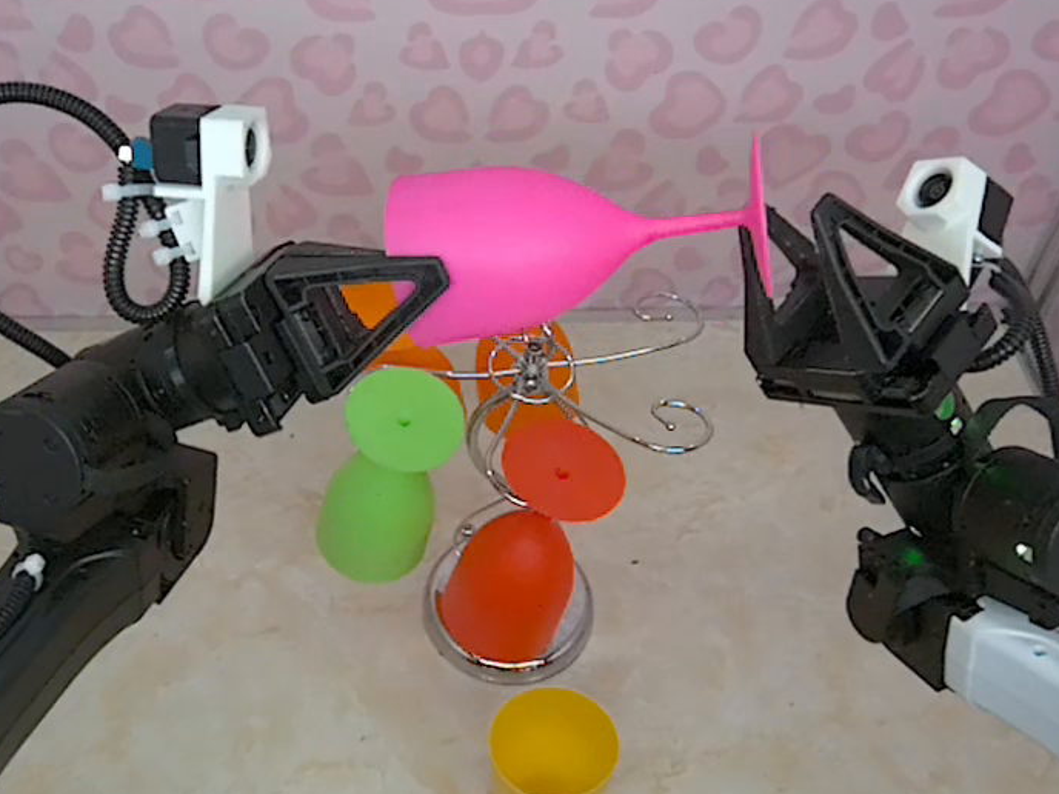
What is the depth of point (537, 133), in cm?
109.2
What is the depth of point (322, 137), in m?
1.091
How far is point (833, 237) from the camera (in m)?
0.511
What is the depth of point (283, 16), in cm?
99.7
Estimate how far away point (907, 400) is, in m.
0.526
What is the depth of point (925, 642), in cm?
60.2
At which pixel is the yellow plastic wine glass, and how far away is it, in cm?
(551, 753), 82.2 cm
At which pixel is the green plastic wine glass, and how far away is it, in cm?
(402, 423), 71.3 cm
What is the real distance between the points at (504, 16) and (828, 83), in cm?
31.1
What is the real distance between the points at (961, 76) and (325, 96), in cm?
58.1
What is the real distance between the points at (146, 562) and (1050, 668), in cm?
43.7
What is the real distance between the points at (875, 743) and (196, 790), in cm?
54.4
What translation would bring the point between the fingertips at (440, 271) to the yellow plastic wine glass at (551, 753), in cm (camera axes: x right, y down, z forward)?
8.5, 30.6, 30.0
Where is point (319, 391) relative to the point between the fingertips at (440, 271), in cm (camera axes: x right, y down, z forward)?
-5.7, 5.4, 1.9
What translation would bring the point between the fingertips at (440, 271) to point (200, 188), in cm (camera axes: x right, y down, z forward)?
-10.7, -3.6, -0.8
